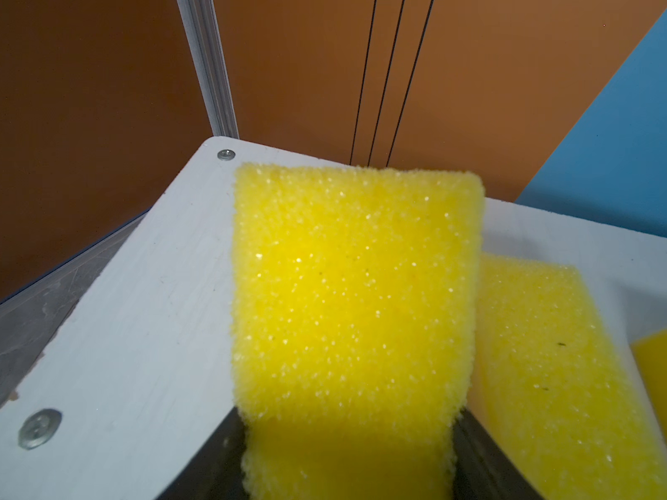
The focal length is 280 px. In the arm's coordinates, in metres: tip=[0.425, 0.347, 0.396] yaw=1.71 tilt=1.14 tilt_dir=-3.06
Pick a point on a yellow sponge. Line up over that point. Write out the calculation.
Yellow sponge: pixel (353, 296)
Spot straight below the gripper: (347, 422)
Offset right in the image ≈ -0.008 m (as if seen from straight overhead; perspective puts the point's pixel right of the landing spot)
Offset up in the image ≈ 0.014 m
Image right, in the arm's axes = (cos(yaw), sin(yaw)) = (cos(1.71), sin(1.71)) = (-0.139, 0.990)
Image up, in the arm's axes = (-sin(yaw), cos(yaw)) = (-0.990, -0.139)
Move = offset right * image right + offset up * image up = -0.008 * (-0.139, 0.990) + 0.014 * (-0.990, -0.139) = (-0.013, -0.010) m
Target = tip + move = (0.425, 0.347) + (-0.013, -0.010) = (0.412, 0.337) m
Length of the move = sqrt((-0.013)^2 + (-0.010)^2) = 0.016 m
Lined up to begin with (within 0.02 m)? 0.016 < 0.02, so yes
